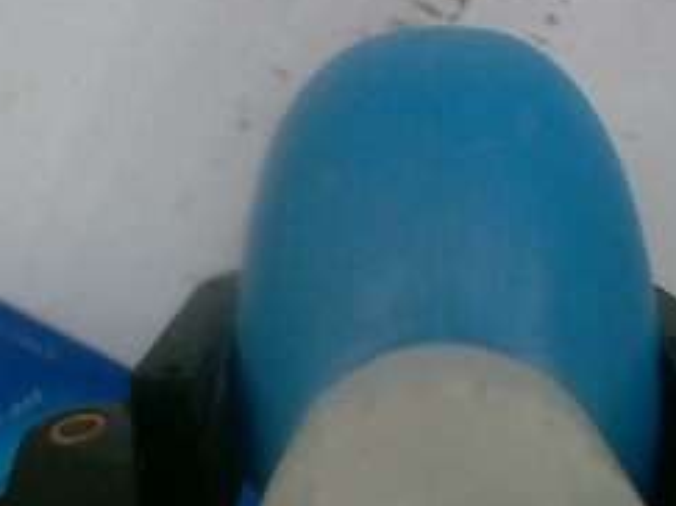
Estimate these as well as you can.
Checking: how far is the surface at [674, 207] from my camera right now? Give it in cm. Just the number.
29.2
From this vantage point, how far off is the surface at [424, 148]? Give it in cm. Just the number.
8.0
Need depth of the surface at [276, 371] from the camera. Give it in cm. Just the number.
8.0
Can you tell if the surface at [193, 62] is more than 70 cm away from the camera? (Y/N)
N.
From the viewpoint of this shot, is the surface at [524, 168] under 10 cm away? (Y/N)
Y.
